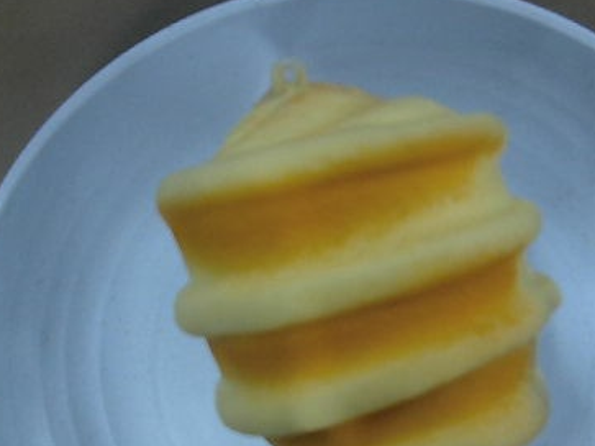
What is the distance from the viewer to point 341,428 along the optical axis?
0.386 feet

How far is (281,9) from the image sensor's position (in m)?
0.164

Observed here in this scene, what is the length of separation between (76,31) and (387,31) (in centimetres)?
7.8

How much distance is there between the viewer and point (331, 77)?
0.597 ft

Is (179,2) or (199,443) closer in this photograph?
(179,2)

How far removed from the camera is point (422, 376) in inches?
4.58

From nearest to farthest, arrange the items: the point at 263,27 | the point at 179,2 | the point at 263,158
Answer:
the point at 263,158 < the point at 263,27 < the point at 179,2

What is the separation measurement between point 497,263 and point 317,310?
1.22 inches

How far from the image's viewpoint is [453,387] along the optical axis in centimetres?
12.0

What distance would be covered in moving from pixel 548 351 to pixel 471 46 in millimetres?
84

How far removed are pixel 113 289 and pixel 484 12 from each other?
11.3 centimetres

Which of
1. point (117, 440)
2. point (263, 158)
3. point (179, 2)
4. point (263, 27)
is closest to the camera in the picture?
point (263, 158)

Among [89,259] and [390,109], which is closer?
[390,109]

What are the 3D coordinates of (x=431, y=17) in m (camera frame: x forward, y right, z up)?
(0.166, 0.029, 0.045)

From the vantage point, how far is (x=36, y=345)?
0.640 feet

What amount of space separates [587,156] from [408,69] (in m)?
0.049

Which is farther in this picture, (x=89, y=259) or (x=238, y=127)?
(x=89, y=259)

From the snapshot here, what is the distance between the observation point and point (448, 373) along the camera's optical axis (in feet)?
0.384

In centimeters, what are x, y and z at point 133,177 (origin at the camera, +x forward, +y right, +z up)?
(18.6, -3.9, 1.1)

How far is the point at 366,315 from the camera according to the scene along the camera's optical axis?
0.116 metres

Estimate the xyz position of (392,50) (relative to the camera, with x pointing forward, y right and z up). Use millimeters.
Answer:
(175, 22, 40)

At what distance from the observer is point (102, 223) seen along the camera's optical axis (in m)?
0.190

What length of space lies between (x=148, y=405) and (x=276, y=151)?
0.119m
